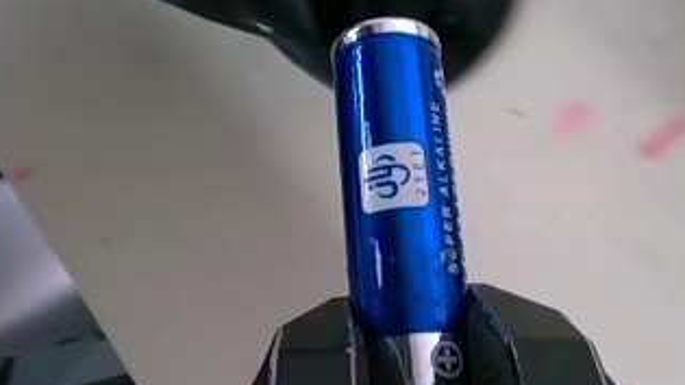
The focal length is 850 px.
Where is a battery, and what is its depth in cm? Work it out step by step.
Position in the image: (405, 259)
Edge pixels: (345, 226), (458, 215)
Span in pixels = sqrt((458 - 345)^2 + (226 - 215)^2) = 114 px
Physical span: about 1.3 cm
Depth = focal length * physical span / span in pixels = 850 * 1.3 / 114 = 9.7 cm
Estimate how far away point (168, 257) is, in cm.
22.0
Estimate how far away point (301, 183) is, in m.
0.204
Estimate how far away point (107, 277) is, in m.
0.228
